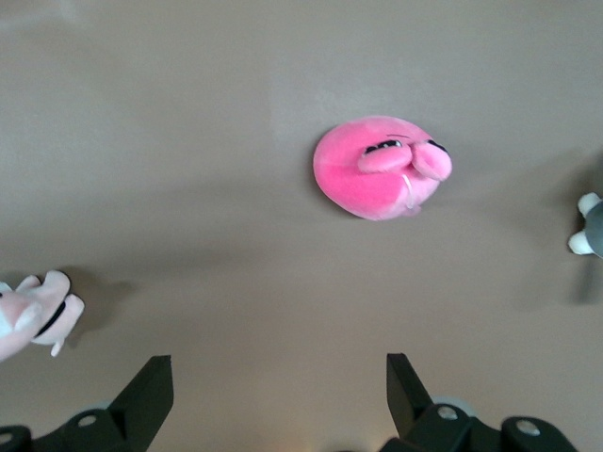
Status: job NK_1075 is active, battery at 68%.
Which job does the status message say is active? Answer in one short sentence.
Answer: The active job is NK_1075.
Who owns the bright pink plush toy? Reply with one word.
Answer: Unknown
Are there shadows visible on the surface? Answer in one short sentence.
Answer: Yes, soft shadows are visible on the surface.
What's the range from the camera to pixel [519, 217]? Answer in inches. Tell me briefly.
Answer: Maybe 25.4 inches.
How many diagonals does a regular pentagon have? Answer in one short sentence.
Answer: A regular pentagon has five diagonals.
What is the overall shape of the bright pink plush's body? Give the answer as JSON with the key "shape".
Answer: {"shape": "round"}
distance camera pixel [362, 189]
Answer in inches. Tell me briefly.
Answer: Approximately 19.8 inches.
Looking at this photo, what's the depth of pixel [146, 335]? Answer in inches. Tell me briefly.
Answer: Close to 26.3 inches.
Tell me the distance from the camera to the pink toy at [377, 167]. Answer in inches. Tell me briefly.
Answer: 17.1 inches.
